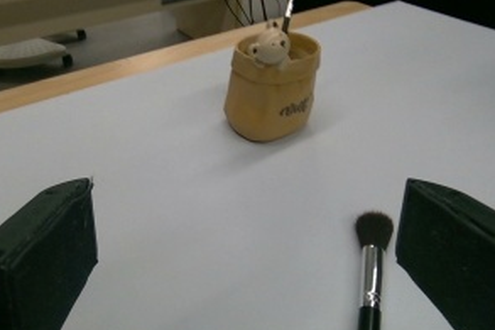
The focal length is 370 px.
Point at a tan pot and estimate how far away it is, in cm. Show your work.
Location: (271, 95)
Edges: (230, 80), (312, 92)
Apparent size = √((312 - 230)² + (92 - 80)²) = 83 px
Actual size ≈ 7.4 cm
Distance = focal length × actual size / apparent size = 370 × 7.4 / 83 = 33.0 cm
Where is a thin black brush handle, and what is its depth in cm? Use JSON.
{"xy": [370, 315], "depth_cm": 20.6}
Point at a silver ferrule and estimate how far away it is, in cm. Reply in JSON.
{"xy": [372, 254], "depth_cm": 23.6}
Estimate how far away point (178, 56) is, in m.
0.54
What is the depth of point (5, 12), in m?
1.24
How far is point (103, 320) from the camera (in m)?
0.22
